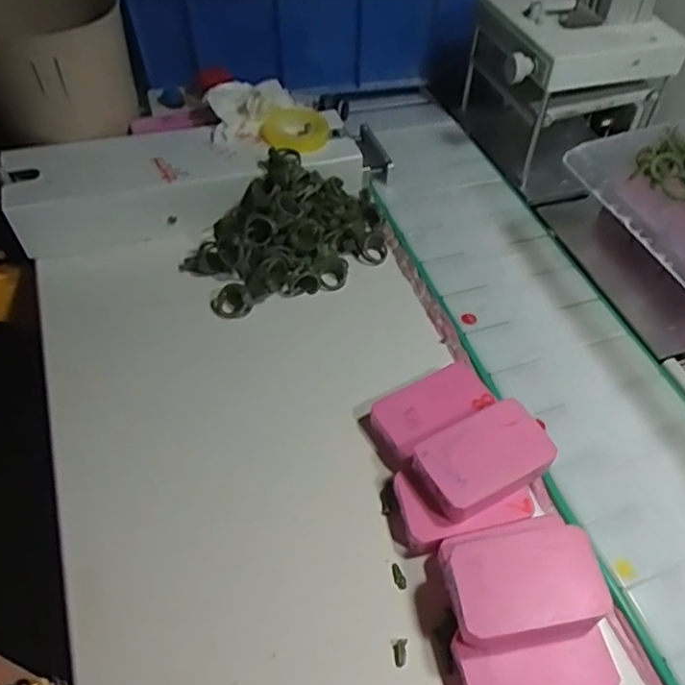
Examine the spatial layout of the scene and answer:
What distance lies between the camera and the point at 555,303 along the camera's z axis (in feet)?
1.38

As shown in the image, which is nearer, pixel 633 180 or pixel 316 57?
pixel 633 180

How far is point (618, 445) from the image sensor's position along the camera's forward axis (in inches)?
13.48

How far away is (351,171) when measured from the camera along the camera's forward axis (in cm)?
48.5

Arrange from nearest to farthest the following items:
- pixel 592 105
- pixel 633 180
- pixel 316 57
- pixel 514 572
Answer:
pixel 514 572 → pixel 633 180 → pixel 592 105 → pixel 316 57

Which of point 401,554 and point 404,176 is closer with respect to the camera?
point 401,554

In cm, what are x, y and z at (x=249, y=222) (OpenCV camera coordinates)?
(-6.5, -8.5, 44.9)

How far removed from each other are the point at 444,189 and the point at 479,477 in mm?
296

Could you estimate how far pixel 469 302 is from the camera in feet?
1.39

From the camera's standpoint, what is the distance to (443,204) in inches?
19.82

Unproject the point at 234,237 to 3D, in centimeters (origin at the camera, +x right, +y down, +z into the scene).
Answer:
(-7.1, -6.9, 42.1)

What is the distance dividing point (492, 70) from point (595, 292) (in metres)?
0.26

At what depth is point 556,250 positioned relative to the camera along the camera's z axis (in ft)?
1.51

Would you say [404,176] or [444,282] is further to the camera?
[404,176]

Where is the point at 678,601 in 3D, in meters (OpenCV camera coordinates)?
(0.176, 0.135, 0.280)

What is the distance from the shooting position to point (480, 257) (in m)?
0.46

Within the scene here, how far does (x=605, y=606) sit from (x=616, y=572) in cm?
4.4

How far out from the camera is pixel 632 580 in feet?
0.94

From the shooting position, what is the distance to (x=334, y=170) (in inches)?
18.73

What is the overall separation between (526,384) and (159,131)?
13.41 inches

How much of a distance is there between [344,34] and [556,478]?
1.539ft

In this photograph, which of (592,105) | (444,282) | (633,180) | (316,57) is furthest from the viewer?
(316,57)

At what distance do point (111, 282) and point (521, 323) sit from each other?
30.0cm
